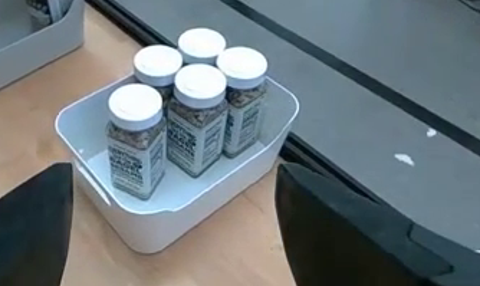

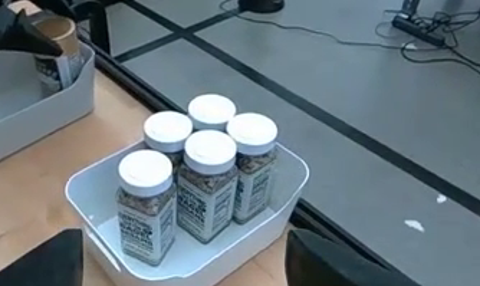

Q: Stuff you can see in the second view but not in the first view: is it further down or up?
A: up
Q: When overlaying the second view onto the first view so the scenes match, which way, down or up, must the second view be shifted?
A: up
